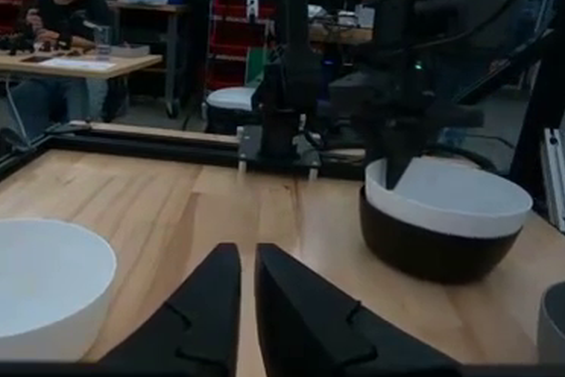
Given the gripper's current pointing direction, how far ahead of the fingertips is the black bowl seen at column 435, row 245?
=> Approx. 32.0 centimetres.
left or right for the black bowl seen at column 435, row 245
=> Right.
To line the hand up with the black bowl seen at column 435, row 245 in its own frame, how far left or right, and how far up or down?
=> Right by 20.1 centimetres and down by 15.5 centimetres.
